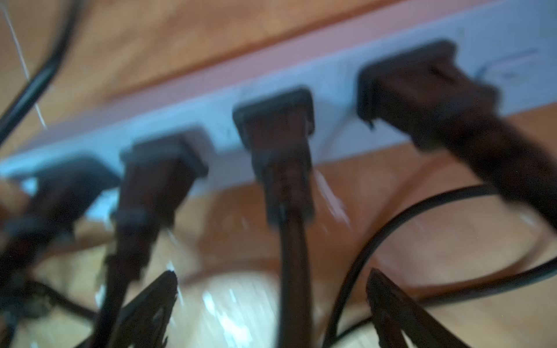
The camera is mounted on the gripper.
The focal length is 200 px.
**Question:** 3.7 cm forward along the gripper axis — would that still leave it short of the white power strip at column 503, row 33?
Options: Yes | No
**Answer:** No

**Question:** The white power strip at column 503, row 33 sideways from the fingers: how far?
Options: 7.9 cm to the right | 7.9 cm to the left
**Answer:** 7.9 cm to the right

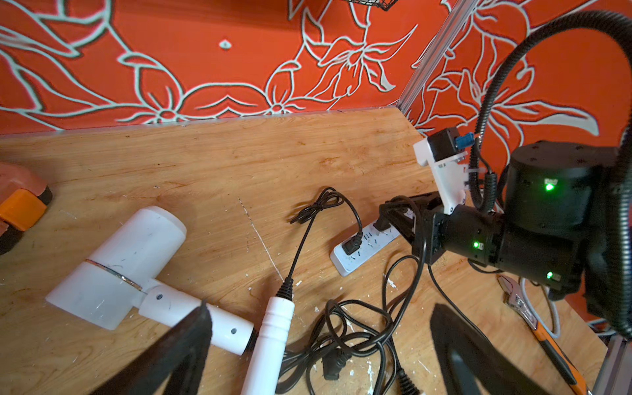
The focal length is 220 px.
**Question:** 62 cm forward along the gripper axis — would that still leave it short of the white power strip at column 376, row 239?
Options: Yes | No
**Answer:** No

**Question:** The black plug at column 334, row 361 sideways from the fingers: how far?
**Answer:** 1.8 cm to the right.

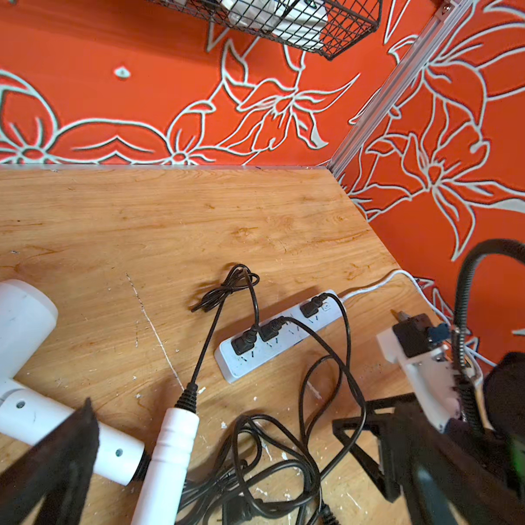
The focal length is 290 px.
**Question:** 11 cm forward along the gripper axis — would that still leave it short of the white power strip at column 235, row 365?
Options: No | Yes
**Answer:** Yes

**Question:** The white power strip at column 235, row 365 sideways from the fingers: how far?
**Answer:** 0.8 cm to the left.

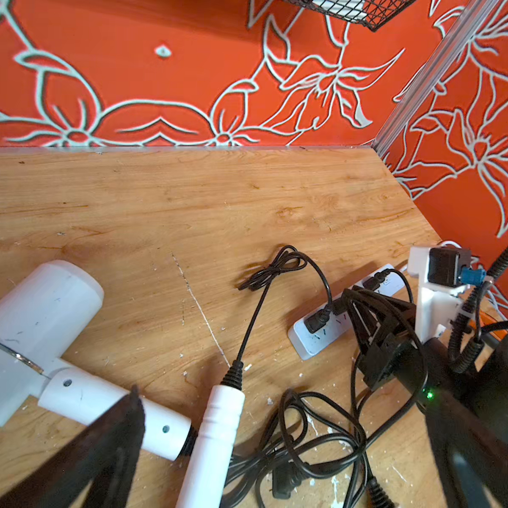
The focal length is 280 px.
**Question:** 16 cm forward along the gripper axis — would that still leave it short of the white power strip at column 308, row 343?
Options: Yes | No
**Answer:** Yes

**Question:** The white power strip at column 308, row 343 sideways from the fingers: how far?
Options: 3.2 cm to the left | 3.2 cm to the right
**Answer:** 3.2 cm to the right

